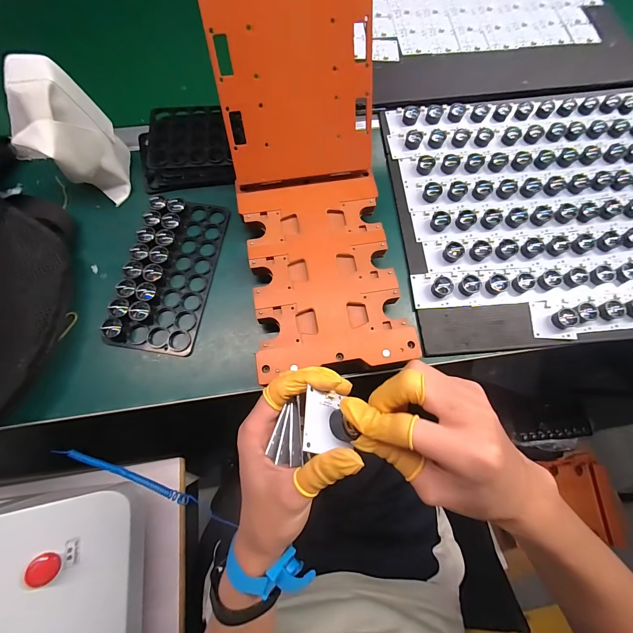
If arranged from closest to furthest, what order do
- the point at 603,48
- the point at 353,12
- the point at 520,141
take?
1. the point at 353,12
2. the point at 520,141
3. the point at 603,48

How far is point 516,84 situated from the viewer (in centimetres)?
47.3

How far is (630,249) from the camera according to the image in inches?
15.68

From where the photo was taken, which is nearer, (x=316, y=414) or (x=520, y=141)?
(x=316, y=414)

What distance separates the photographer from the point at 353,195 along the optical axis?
1.249 feet

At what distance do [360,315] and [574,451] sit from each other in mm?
903

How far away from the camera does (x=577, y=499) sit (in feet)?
2.489

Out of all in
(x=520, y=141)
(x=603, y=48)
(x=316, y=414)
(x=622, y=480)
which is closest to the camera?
(x=316, y=414)

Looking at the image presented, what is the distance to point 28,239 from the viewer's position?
13.87 inches

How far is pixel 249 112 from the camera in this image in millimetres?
328

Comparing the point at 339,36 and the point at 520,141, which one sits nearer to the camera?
the point at 339,36

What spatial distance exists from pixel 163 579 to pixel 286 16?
70.8cm

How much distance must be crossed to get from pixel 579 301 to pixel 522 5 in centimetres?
52.7

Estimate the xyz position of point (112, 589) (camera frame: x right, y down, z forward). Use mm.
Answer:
(-250, 335, 381)

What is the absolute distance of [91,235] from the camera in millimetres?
387

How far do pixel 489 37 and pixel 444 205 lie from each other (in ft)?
1.083

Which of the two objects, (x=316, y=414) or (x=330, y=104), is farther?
(x=330, y=104)

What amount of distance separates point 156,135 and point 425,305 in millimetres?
421

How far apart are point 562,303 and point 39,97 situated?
60.8 cm

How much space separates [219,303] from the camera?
0.372 meters

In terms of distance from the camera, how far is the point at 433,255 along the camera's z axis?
390mm

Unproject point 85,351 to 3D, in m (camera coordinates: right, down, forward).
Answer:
(-0.260, 0.039, 0.349)

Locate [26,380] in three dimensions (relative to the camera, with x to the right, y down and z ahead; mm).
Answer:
(-290, 64, 311)
